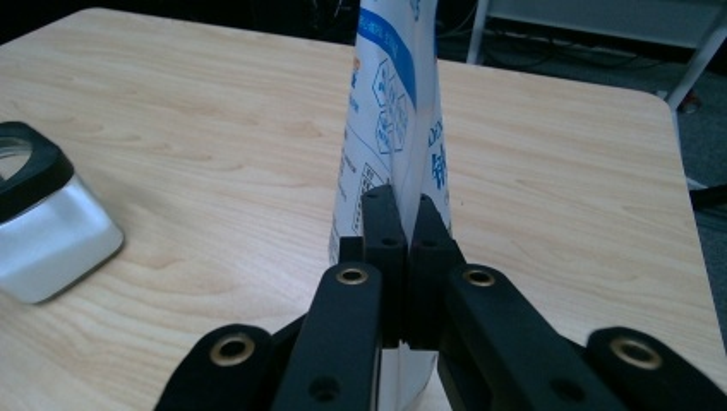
I'd like the distance from the camera to pixel [174, 314]. Answer in centimetres.
Answer:
22.8 centimetres
how far away is pixel [30, 148] from pixel [45, 105]
Answer in centimetres.
Answer:
24.3 centimetres
What distance separates pixel [288, 274] from pixel [74, 209], in centimetres?
Answer:
13.7 centimetres
